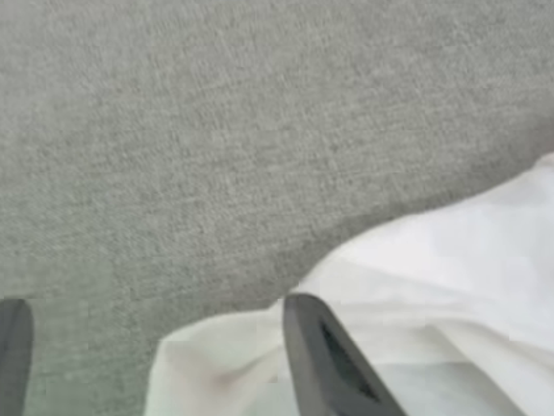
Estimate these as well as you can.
The distance between the lens and the spot at pixel 420,132 is 20 cm.
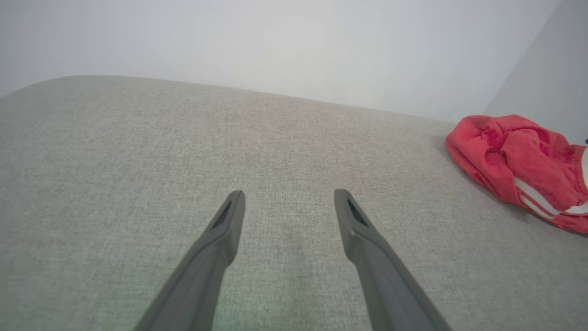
The distance between the lens and the pale wall at 275,41 is 45 cm.
